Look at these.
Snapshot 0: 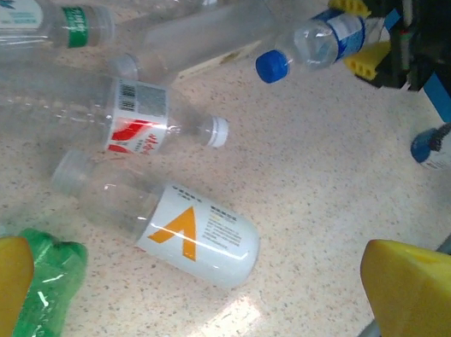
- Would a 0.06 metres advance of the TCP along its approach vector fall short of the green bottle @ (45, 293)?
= yes
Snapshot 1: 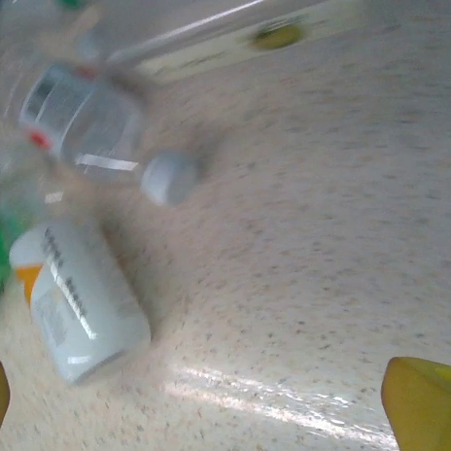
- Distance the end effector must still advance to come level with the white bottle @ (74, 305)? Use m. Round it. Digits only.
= 0.12
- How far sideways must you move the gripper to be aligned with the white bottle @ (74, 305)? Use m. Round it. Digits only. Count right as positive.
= -0.07
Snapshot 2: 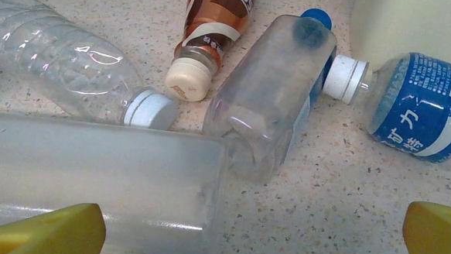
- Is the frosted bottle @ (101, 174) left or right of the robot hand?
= left
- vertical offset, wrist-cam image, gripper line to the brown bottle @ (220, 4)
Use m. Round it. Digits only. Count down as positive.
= -0.04
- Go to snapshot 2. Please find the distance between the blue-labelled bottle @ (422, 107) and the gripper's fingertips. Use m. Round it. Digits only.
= 0.13
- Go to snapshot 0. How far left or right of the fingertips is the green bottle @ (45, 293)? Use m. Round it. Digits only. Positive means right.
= -0.10
